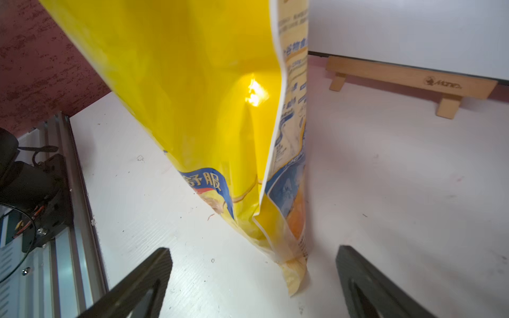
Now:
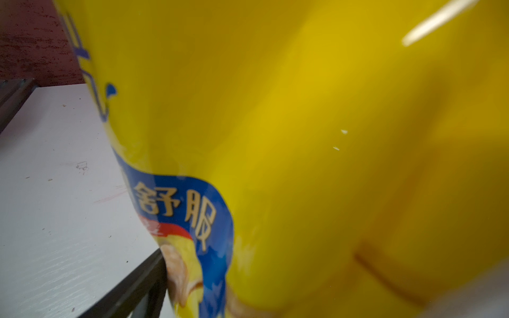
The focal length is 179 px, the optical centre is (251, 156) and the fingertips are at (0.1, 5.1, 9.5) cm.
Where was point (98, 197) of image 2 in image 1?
[161, 171]
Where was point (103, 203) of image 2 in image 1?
[165, 173]
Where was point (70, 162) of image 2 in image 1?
[132, 158]
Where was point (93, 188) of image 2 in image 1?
[155, 167]
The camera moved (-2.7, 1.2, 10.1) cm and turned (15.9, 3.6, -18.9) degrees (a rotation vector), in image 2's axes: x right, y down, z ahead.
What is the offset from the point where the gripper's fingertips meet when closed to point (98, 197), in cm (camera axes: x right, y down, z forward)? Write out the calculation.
Match in image 1: (161, 171)
Lens distortion: small
With the camera's turn undone = (161, 171) rotated by (-15.9, -3.6, 18.9) degrees = (134, 189)
Shift in x = 134 − 98 = 36 px
Pixels from centre = 134 − 251 = -117 px
Depth = (focal length × move right − pixels from centre × move ahead) / shift = (179 × (-2.7) − (-117) × 10.1) / 36 = (-483.3 − (-1181.7)) / 36 = 698.4 / 36 = 19.4 cm
Right of the camera ≈ -16.6 cm
Down from the camera ≈ 4.1 cm
From the fingertips = (right, down, depth) − fingertips = (-16.6, 4.1, 19.4) − (0.1, 5.1, 9.5) = (-16.7, -1.0, 9.9) cm
Would closing now pinch that exact spot? no
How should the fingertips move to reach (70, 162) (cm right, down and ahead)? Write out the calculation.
Match in image 1: (132, 158)
Lens distortion: small
With the camera's turn undone = (132, 158) rotated by (-15.9, -3.6, 18.9) degrees = (112, 166)
Shift in x = 112 − 70 = 42 px
Pixels from centre = 112 − 251 = -139 px
Depth = (focal length × move right − pixels from centre × move ahead) / shift = (179 × (-2.7) − (-139) × 10.1) / 42 = (-483.3 − (-1403.9)) / 42 = 920.6 / 42 = 21.9 cm
Right of the camera ≈ -22.3 cm
Down from the camera ≈ 0.8 cm
From the fingertips = (right, down, depth) − fingertips = (-22.3, 0.8, 21.9) − (0.1, 5.1, 9.5) = (-22.4, -4.3, 12.4) cm
Would closing now pinch that exact spot? no
